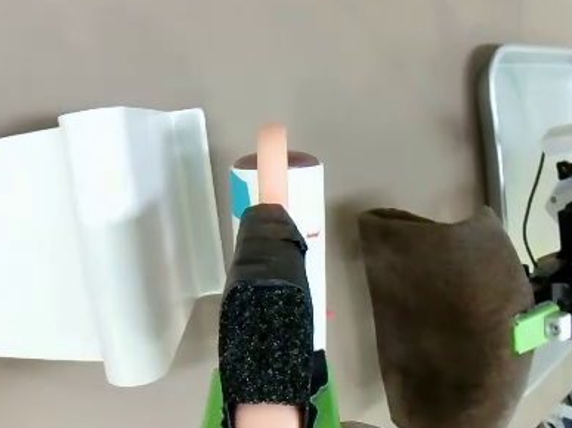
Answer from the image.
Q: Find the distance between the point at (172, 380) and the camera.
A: 30.2 centimetres
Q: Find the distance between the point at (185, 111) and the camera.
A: 28.7 centimetres
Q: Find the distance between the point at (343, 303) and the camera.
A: 38.1 centimetres
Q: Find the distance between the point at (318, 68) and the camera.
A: 35.4 centimetres
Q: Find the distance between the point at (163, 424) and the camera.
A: 30.0 centimetres
